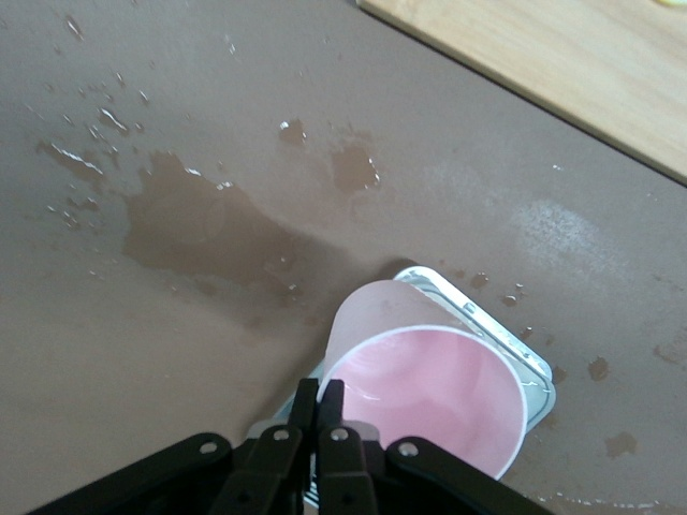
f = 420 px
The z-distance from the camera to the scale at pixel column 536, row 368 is 291 millimeters.
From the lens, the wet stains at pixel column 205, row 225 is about 291 millimeters away.
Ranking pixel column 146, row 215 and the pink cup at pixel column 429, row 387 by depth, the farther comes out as pixel column 146, row 215.
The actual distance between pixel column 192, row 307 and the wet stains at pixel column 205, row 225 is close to 62 millimeters.
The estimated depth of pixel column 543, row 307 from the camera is 314 millimeters.
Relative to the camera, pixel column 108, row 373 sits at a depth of 317 millimeters.
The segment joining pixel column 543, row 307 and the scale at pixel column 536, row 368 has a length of 49 millimeters.
